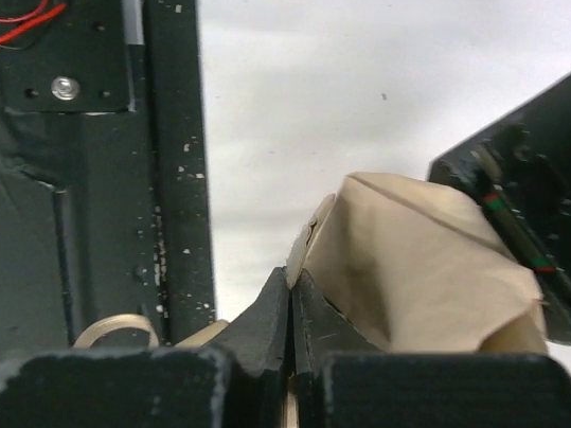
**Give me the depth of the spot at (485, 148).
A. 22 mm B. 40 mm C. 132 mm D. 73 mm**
C

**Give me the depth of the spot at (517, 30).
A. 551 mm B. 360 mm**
B

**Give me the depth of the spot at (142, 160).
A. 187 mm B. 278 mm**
B

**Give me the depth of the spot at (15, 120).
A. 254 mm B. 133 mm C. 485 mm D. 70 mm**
A

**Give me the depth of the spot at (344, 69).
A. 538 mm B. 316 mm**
B

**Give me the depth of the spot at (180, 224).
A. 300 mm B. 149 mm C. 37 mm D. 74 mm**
A

